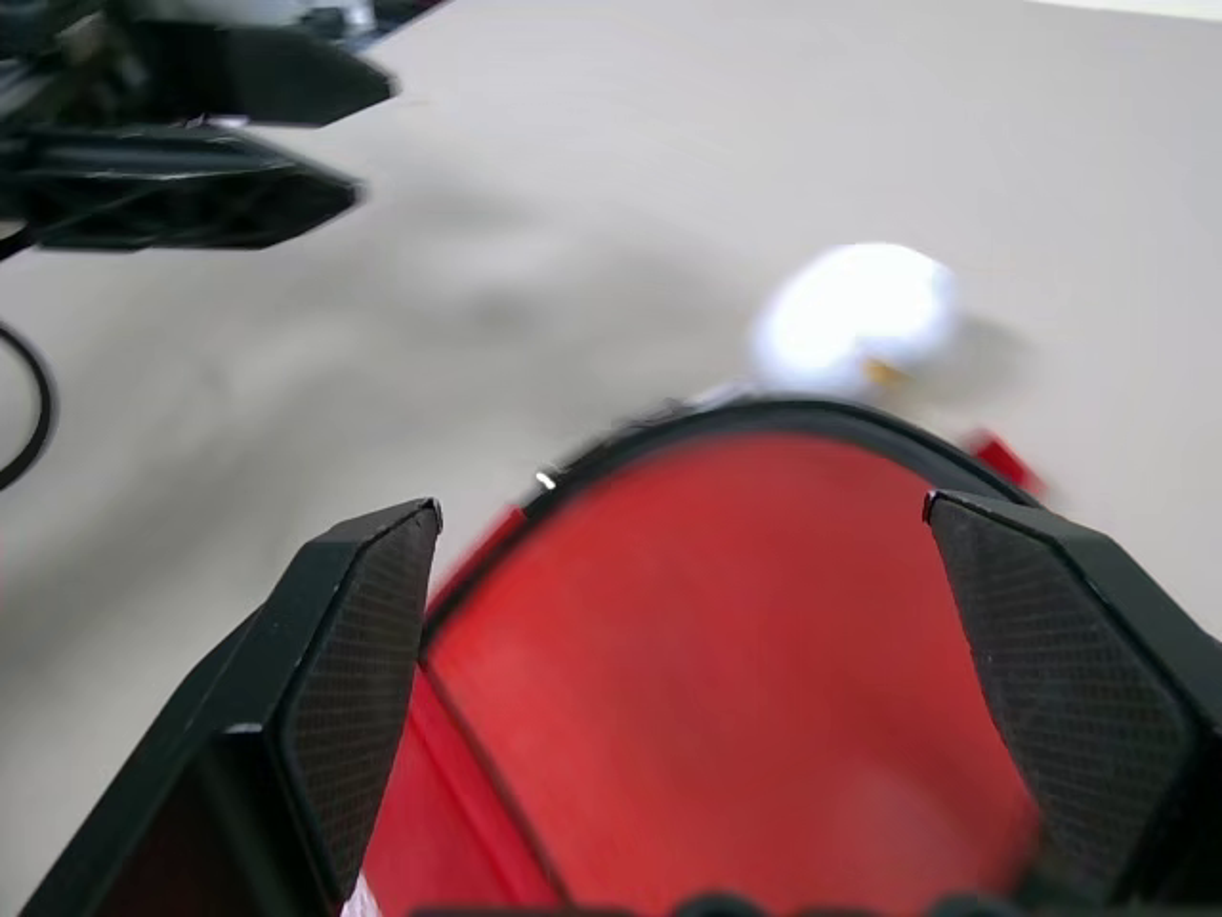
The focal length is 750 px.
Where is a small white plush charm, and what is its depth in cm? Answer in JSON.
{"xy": [867, 314], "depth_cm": 23.3}
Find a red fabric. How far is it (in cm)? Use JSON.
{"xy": [461, 822], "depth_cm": 19.2}
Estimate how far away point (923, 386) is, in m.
0.256
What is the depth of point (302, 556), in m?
0.076
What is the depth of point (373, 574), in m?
0.078
